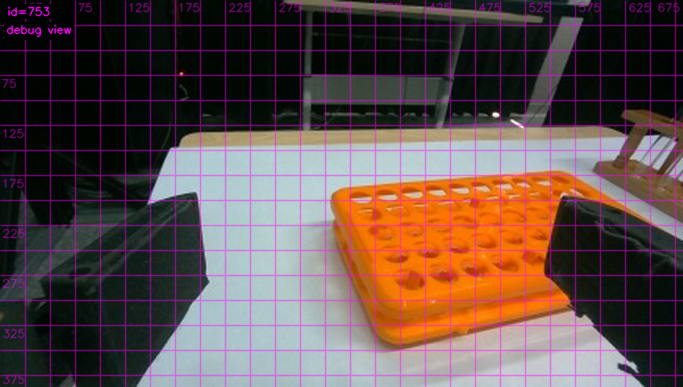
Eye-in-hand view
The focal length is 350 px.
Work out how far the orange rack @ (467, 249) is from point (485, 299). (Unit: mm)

38

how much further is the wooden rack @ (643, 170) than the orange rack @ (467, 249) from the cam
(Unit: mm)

211

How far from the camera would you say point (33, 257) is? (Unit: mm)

1104

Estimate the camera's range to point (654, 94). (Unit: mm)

1111

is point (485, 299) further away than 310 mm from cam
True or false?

false

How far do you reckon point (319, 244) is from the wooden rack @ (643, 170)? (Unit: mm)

439

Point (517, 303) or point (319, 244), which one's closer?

point (517, 303)

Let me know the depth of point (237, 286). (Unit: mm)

254

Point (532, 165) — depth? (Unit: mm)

469

